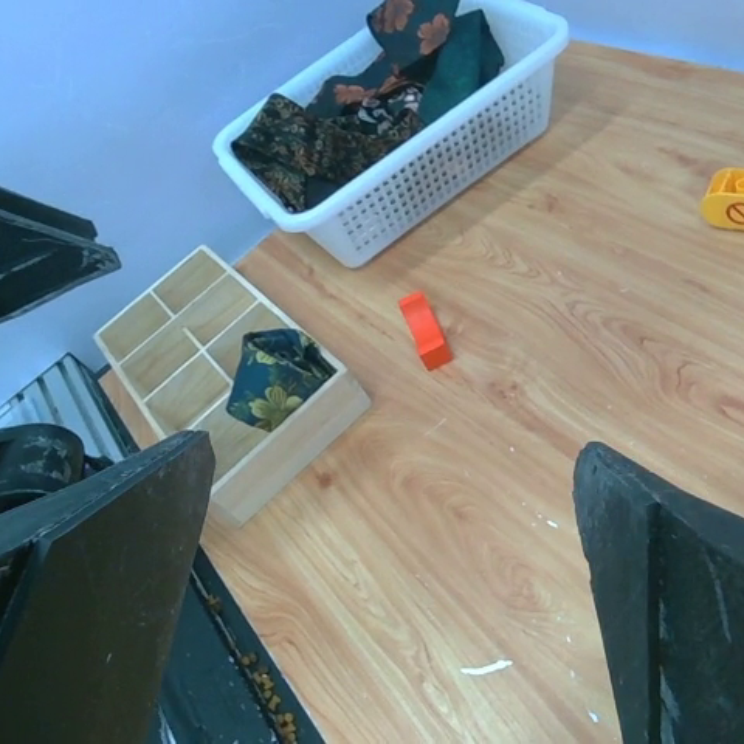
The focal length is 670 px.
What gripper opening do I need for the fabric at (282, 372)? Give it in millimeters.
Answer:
67 mm
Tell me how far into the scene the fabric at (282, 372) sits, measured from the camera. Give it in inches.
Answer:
Roughly 21.1 in from the viewpoint.
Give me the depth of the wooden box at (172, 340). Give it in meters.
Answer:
Its depth is about 0.705 m.
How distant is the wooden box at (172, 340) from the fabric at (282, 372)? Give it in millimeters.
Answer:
roughly 228 mm
